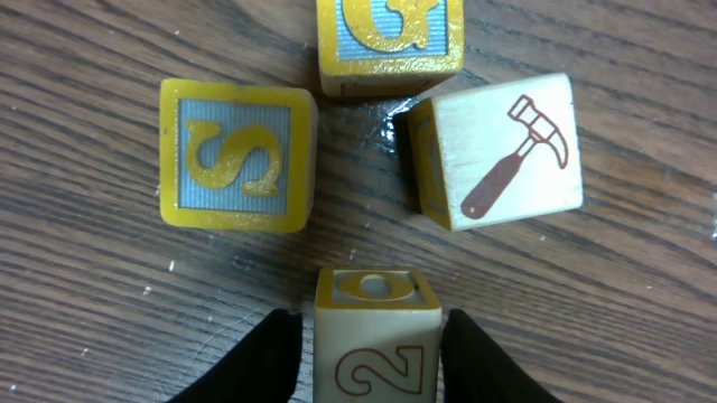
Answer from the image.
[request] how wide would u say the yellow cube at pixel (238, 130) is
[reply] ~3 centimeters
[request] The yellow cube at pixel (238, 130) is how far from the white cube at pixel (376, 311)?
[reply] ~5 centimeters
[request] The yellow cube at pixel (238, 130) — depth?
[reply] ~7 centimeters
